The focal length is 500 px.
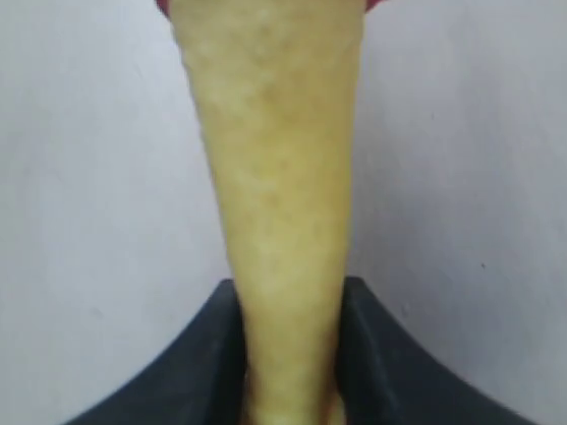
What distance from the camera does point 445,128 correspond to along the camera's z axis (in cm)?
23.2

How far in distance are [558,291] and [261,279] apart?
170 millimetres

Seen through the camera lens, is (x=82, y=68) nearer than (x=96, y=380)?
No

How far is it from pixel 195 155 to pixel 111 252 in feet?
0.20

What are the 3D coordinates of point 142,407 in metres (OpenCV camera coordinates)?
(-0.019, 0.026, 0.070)

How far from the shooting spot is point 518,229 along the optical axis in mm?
221

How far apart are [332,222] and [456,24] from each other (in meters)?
0.19

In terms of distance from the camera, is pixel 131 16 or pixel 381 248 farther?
pixel 131 16

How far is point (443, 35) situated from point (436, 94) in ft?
0.10

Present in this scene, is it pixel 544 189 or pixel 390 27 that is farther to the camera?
pixel 390 27

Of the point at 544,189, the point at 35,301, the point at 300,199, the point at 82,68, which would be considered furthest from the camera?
the point at 82,68

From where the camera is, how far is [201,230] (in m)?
0.24

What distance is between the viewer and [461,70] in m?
0.24

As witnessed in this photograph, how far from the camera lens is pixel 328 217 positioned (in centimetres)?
9.6

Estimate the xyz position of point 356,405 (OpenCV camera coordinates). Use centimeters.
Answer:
(1.4, 3.5, 9.5)

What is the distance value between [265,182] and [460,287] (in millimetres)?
156

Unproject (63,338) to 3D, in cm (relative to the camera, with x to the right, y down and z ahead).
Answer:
(-10.1, 5.7, 23.8)

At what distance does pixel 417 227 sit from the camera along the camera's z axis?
226mm

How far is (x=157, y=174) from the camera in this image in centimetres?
24.7

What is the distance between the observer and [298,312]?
0.317 feet

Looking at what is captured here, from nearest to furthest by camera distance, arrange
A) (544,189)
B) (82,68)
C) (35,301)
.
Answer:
(544,189)
(35,301)
(82,68)

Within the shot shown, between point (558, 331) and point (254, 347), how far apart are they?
0.16 meters

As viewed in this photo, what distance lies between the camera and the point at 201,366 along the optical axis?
0.08 metres
